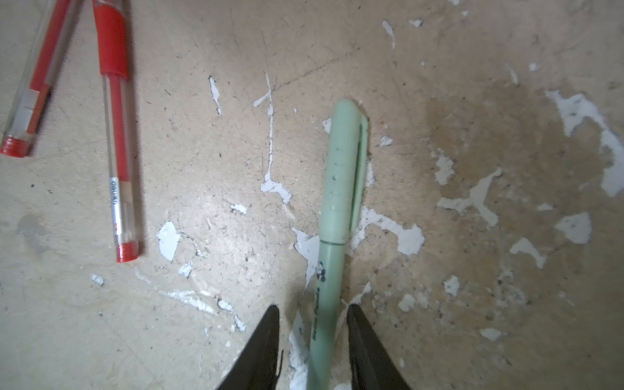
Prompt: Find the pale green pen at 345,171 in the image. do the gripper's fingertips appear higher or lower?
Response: Lower.

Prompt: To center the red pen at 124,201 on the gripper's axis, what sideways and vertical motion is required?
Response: Left: 0.089 m, up: 0.039 m.

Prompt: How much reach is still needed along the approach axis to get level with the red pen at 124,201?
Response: 0.028 m.

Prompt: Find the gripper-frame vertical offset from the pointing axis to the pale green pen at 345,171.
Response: Up: 0.053 m.

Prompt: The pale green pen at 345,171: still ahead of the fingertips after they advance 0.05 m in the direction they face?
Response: No.

